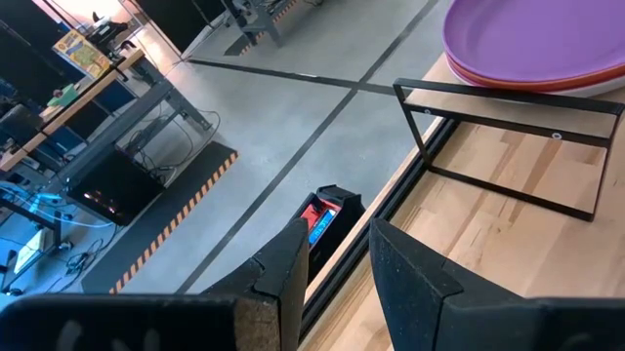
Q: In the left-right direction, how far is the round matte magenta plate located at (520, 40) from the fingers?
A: 196mm right
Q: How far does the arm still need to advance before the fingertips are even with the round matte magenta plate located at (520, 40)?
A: 248mm
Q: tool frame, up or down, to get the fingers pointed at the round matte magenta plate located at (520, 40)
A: up
